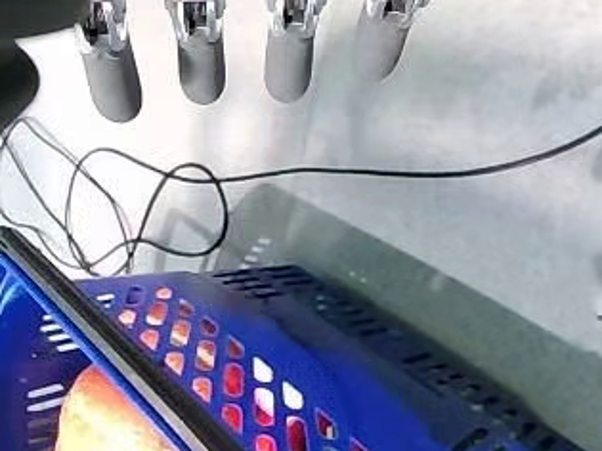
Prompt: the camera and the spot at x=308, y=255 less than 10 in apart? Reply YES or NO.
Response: NO

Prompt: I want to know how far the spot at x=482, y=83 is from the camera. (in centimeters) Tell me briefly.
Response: The spot at x=482, y=83 appears at a camera distance of 56.0 cm.

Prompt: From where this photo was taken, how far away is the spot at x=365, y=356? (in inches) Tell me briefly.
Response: In this image, the depth of the spot at x=365, y=356 is roughly 18.2 in.

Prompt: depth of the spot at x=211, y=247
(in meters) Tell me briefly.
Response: The distance between the lens and the spot at x=211, y=247 is 0.812 m.

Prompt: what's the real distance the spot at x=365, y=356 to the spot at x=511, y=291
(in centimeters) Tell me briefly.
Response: Measured in 3D, the distance from the spot at x=365, y=356 to the spot at x=511, y=291 is 17.0 cm.

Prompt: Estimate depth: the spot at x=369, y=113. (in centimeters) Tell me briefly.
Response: From the viewpoint of this photo, the spot at x=369, y=113 is 63.6 cm away.

